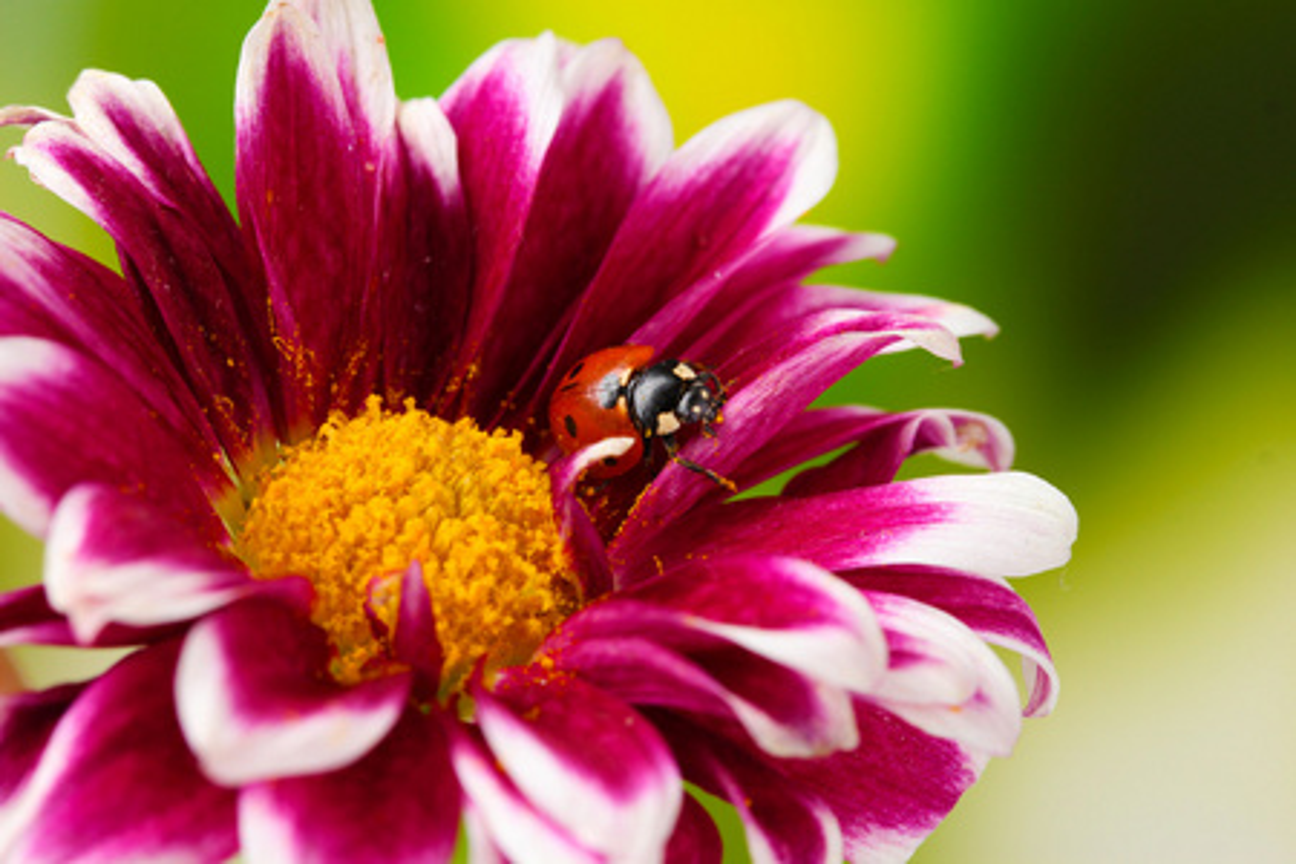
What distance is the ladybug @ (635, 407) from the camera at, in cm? 8 centimeters
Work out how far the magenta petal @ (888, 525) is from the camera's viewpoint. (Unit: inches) 3 inches
